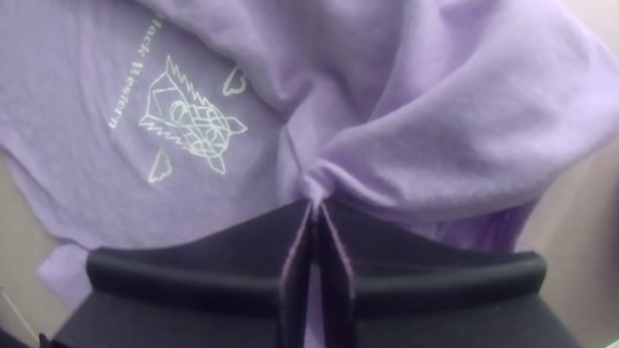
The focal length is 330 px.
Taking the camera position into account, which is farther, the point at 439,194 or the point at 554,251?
the point at 554,251

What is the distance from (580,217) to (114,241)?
282 millimetres

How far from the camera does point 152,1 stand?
0.133 m

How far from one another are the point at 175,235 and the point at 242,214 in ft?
0.160

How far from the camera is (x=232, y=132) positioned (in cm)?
15.5

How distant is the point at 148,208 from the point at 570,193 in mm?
232

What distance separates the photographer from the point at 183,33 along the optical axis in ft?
0.489

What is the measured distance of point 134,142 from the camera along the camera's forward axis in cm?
17.0

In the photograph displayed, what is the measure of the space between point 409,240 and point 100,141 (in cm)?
19.3

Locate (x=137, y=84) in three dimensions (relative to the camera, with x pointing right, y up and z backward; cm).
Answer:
(-9.9, 4.7, -16.2)

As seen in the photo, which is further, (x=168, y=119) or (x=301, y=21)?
(x=168, y=119)

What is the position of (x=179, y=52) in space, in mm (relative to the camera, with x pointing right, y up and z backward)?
(-69, 61, -152)

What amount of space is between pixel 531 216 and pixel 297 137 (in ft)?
0.394

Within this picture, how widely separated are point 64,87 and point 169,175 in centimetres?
11.3

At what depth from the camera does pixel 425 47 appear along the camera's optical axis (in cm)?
10.4

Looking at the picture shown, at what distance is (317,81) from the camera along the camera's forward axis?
13.1 cm

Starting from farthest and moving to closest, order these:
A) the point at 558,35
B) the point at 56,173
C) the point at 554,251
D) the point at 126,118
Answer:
the point at 56,173 > the point at 126,118 > the point at 554,251 > the point at 558,35

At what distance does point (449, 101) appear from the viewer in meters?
0.099

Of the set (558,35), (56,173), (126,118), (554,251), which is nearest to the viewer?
(558,35)

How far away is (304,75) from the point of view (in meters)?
0.131

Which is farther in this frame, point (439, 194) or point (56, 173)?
point (56, 173)

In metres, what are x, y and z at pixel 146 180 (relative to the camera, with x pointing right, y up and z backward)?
(-0.095, -0.007, -0.173)

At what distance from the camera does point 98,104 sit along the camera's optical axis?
17.1 cm
